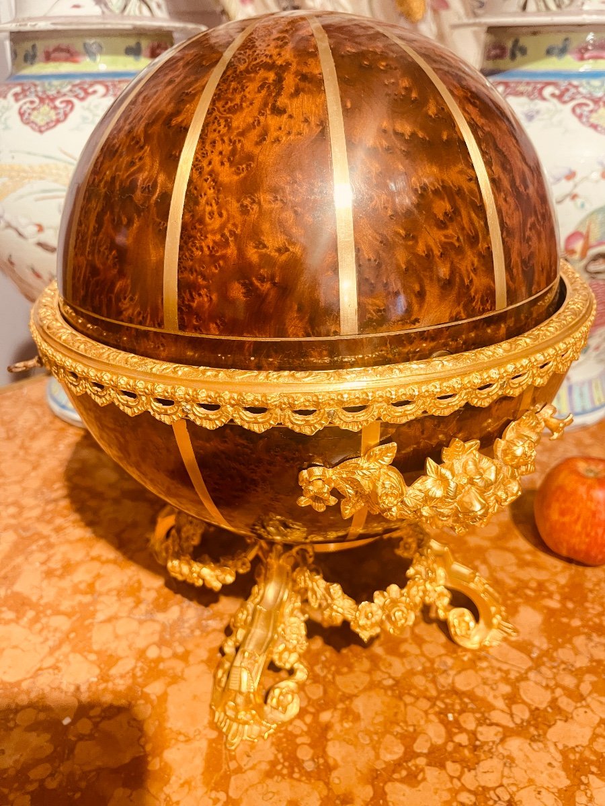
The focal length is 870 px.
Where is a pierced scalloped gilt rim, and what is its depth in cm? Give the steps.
Pixel: (313, 388)
Opposite edges: (67, 384), (567, 368)
Apparent size = √((567 - 67)² + (384 - 368)²) = 500 px
Physical size ≈ 32.8 cm
Distance from the camera = focal length × physical size / apparent size = 870 × 32.8 / 500 = 57.1 cm
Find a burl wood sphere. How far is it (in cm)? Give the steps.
Pixel: (301, 238)
Opposite edges: (79, 399), (503, 101)
Apparent size = √((503 - 79)² + (399 - 101)²) = 518 px
Physical size ≈ 34.2 cm
Distance from the camera = focal length × physical size / apparent size = 870 × 34.2 / 518 = 57.4 cm
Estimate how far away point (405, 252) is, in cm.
55.6
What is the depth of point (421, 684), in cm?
76.3
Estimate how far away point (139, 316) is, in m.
0.58
